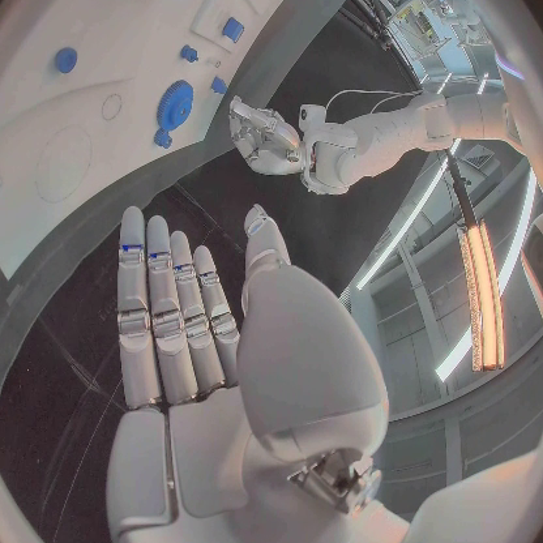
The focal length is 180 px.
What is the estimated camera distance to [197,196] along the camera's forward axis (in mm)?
768

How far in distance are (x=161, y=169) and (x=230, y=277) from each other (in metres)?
0.53

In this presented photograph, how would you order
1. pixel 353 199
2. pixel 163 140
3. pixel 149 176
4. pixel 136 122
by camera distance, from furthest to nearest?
1. pixel 353 199
2. pixel 149 176
3. pixel 163 140
4. pixel 136 122

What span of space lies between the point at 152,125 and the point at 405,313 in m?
2.95

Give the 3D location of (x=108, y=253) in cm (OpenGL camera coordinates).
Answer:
(-65.1, 6.4, -52.0)

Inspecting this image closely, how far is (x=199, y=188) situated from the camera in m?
0.78

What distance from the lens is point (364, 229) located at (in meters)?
1.14

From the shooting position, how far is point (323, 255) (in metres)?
1.17

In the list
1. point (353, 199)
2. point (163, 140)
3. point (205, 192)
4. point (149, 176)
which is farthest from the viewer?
point (353, 199)

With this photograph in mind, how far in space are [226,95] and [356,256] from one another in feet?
3.94

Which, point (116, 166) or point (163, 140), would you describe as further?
point (163, 140)

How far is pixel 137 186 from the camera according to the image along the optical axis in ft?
0.72

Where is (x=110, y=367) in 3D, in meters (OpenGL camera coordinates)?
(-0.581, -0.276, -0.431)

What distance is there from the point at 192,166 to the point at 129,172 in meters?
0.22

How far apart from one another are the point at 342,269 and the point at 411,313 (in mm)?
1766

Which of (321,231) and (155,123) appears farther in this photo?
(321,231)

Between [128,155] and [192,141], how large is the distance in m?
0.17

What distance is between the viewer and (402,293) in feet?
7.49

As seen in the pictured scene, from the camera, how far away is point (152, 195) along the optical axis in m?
0.28

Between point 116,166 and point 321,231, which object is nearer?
point 116,166

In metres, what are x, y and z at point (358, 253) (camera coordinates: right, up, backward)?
(0.643, 0.107, -1.217)

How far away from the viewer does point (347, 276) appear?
1286mm

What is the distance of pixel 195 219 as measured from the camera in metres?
0.75
